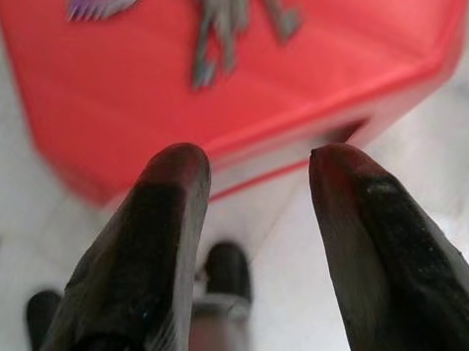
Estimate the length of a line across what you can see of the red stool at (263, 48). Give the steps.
Real size: about 25.3 cm
Edges: (7, 48), (460, 48)
Size in the image = 460 - 7 = 453 px
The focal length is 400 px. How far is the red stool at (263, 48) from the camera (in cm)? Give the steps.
Depth = focal length * real size / size in the image = 400 * 25.3 / 453 = 22.3 cm
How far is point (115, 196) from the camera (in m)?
0.212
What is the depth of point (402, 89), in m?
0.217
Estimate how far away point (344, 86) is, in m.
0.215
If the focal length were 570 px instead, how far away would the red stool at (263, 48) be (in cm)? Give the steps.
Depth = focal length * real size / size in the image = 570 * 25.3 / 453 = 31.8 cm
